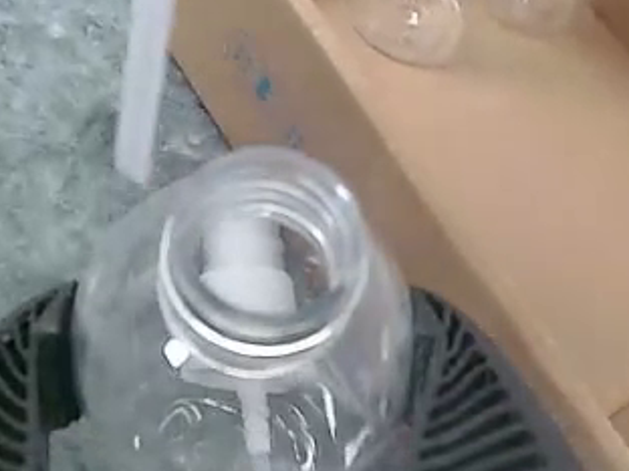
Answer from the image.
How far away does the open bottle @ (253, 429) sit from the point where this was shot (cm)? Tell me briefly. From where the picture was taken, the open bottle @ (253, 429) is about 11.6 centimetres away.
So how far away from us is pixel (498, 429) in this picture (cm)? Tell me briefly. In this image, the depth of pixel (498, 429) is roughly 10.3 centimetres.
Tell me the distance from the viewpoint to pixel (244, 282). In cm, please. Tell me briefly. Pixel (244, 282) appears at a camera distance of 11.3 centimetres.
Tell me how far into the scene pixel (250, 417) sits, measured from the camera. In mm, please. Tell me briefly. Pixel (250, 417) appears at a camera distance of 115 millimetres.
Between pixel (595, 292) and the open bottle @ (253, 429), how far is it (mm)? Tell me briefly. The distance from the open bottle @ (253, 429) to pixel (595, 292) is 156 millimetres.
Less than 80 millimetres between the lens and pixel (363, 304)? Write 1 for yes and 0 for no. 0
